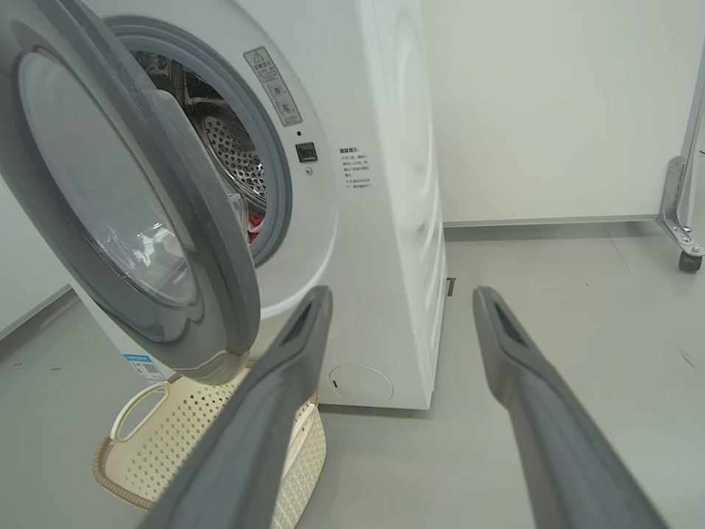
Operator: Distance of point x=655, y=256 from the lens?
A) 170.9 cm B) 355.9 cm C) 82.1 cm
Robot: C) 82.1 cm
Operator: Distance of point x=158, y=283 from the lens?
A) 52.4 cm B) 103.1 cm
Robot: A) 52.4 cm
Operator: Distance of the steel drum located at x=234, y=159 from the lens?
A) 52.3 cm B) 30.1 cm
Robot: A) 52.3 cm
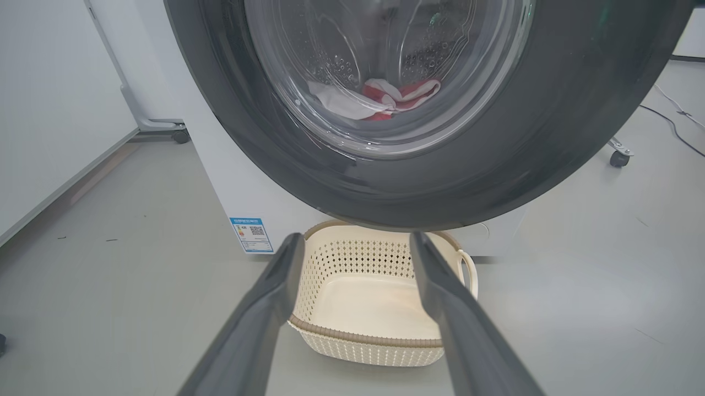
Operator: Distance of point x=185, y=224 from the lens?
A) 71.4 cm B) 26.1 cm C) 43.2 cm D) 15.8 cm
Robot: A) 71.4 cm
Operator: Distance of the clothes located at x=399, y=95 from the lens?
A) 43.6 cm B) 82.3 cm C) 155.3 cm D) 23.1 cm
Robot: A) 43.6 cm
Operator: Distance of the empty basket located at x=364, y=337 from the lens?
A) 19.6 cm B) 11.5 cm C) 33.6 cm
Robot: C) 33.6 cm
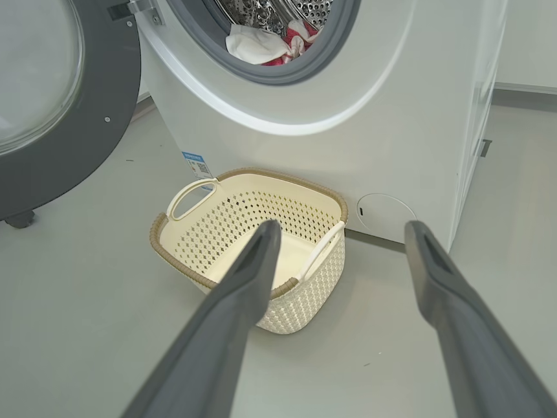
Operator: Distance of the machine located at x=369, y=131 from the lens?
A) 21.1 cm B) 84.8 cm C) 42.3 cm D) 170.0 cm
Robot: C) 42.3 cm
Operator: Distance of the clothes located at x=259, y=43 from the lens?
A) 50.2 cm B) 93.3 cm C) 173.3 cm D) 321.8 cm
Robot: A) 50.2 cm
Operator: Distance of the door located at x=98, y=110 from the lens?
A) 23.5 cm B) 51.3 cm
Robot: B) 51.3 cm
